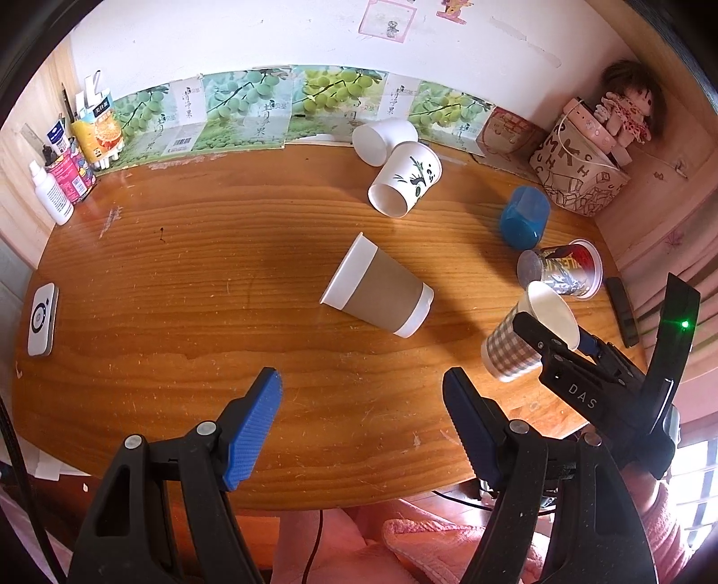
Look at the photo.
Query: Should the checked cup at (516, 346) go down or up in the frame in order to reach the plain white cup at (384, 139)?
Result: Up.
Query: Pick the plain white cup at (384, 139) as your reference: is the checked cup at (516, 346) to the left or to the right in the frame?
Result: Right.
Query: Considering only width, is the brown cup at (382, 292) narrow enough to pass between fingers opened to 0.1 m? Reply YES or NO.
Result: YES.
